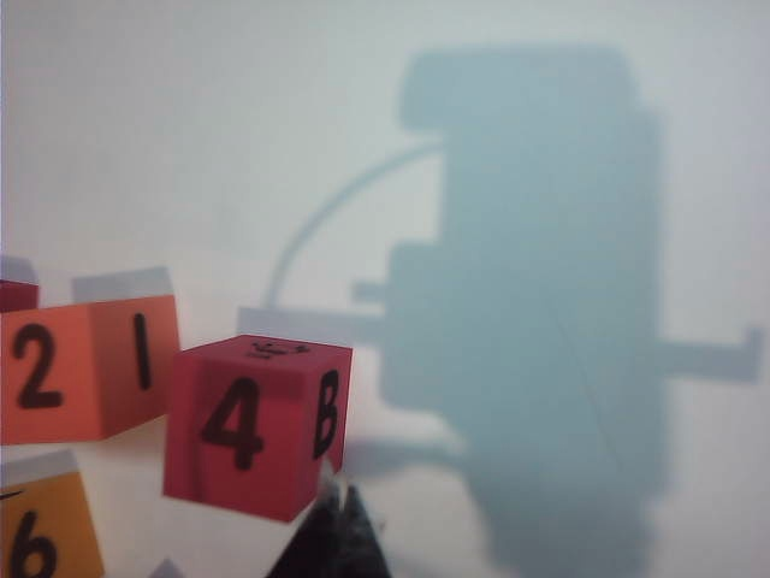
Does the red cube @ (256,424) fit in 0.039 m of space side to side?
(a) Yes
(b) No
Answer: (b)
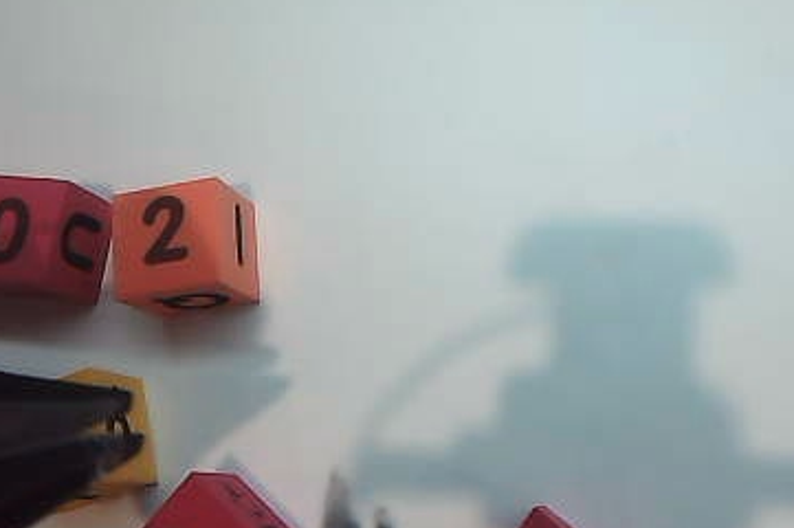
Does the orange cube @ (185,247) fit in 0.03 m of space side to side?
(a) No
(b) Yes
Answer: (a)
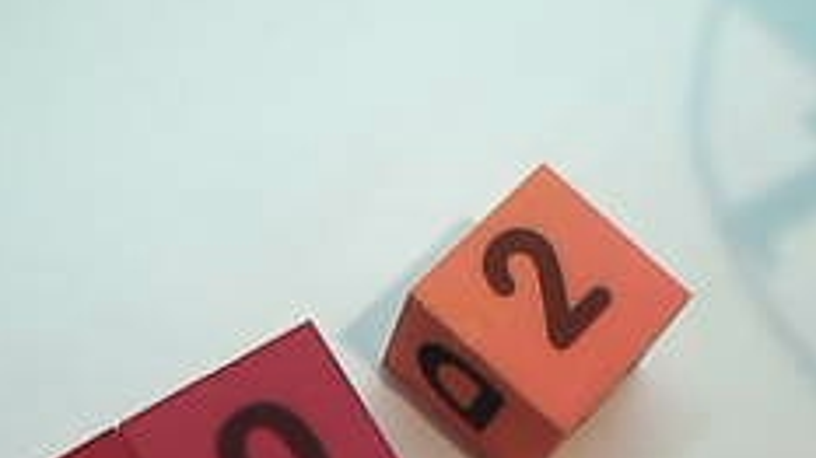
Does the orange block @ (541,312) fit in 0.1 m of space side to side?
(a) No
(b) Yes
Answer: (b)
